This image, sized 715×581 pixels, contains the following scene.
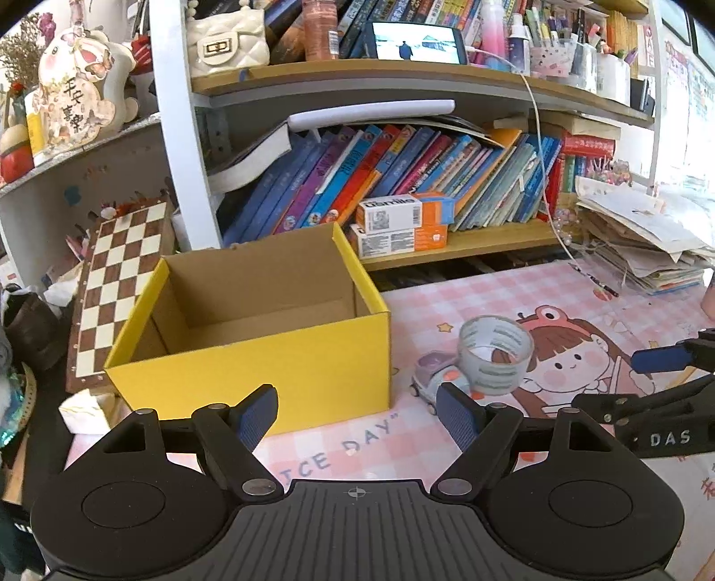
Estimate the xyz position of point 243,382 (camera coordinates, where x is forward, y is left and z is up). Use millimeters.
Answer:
(249, 91, -59)

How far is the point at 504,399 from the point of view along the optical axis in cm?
31.1

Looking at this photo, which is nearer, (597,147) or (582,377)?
(582,377)

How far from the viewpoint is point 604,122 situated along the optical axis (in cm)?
51.4

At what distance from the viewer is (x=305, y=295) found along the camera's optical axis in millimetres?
462

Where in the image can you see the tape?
(495, 355)

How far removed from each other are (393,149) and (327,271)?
220 mm

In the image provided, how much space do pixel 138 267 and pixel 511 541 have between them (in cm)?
46.2

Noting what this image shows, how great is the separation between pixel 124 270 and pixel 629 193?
3.091 ft

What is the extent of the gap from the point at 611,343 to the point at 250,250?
1.639 feet

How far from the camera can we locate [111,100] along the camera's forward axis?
253 millimetres

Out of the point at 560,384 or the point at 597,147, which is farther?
the point at 597,147

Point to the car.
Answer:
[435, 376]

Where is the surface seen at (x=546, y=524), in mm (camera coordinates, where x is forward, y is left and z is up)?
(45, -35, -40)

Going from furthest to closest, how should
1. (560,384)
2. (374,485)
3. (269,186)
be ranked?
(269,186), (560,384), (374,485)

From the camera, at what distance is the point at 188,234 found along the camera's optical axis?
1.240 feet

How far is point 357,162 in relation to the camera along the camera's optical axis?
47.1 cm

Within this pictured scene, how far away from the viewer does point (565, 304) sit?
437mm

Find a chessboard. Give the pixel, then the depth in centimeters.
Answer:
[119,286], 35.4 centimeters

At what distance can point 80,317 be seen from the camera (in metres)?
0.33
